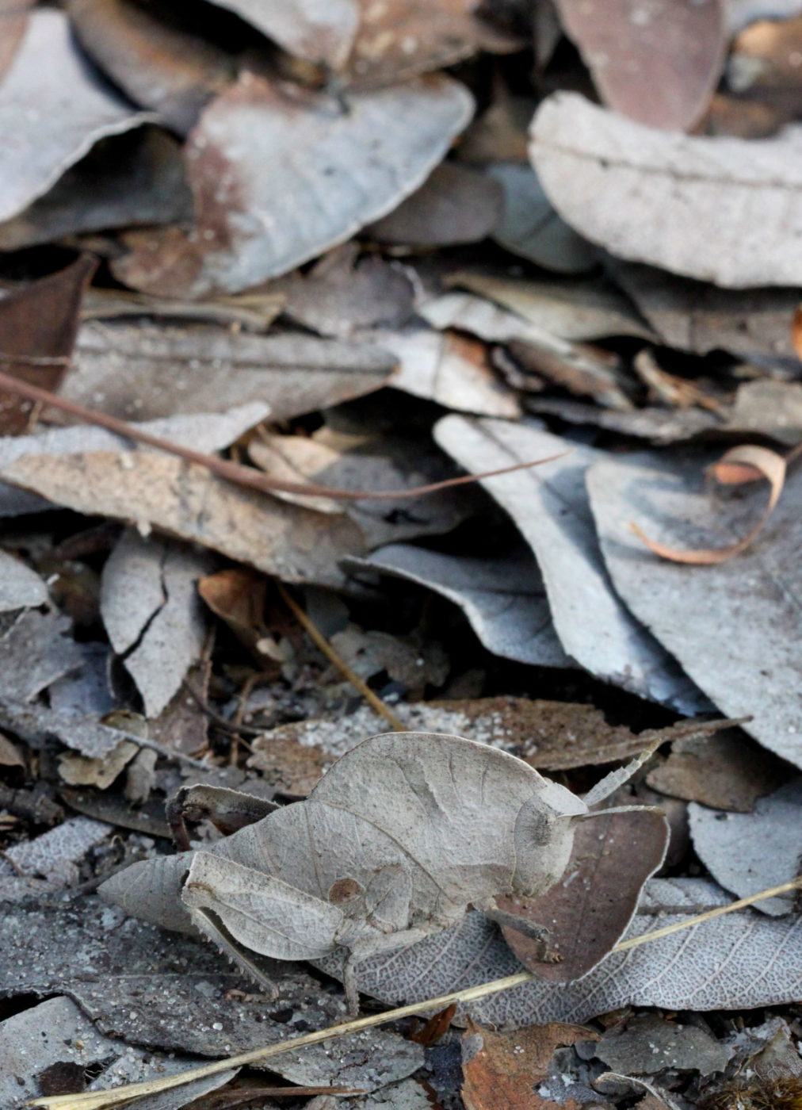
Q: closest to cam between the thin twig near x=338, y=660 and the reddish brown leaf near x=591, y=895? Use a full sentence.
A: Between the thin twig near x=338, y=660 and the reddish brown leaf near x=591, y=895, the one more in the foreground is the reddish brown leaf.
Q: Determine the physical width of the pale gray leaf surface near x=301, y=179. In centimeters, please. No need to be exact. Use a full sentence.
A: Width-wise, the pale gray leaf surface near x=301, y=179 comes in at 2 centimeters.
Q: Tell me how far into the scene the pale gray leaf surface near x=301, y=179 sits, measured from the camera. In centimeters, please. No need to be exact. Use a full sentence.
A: The depth of the pale gray leaf surface near x=301, y=179 is 18 centimeters.
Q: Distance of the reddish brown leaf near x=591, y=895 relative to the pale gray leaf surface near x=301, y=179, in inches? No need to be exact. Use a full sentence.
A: Measured in 3D, the distance from the pale gray leaf surface near x=301, y=179 to the reddish brown leaf near x=591, y=895 is 4 inches.
